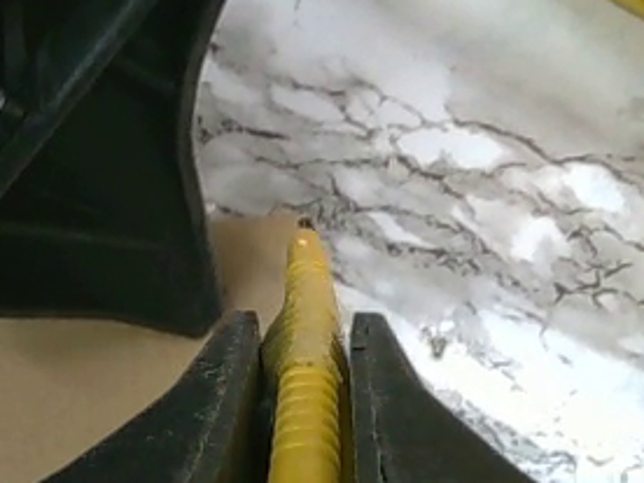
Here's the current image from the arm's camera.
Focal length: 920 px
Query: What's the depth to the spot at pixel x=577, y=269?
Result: Approximately 29 cm.
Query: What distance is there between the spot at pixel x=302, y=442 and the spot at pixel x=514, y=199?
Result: Approximately 20 cm.
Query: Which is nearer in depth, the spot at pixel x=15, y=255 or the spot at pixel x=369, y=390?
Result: The spot at pixel x=369, y=390.
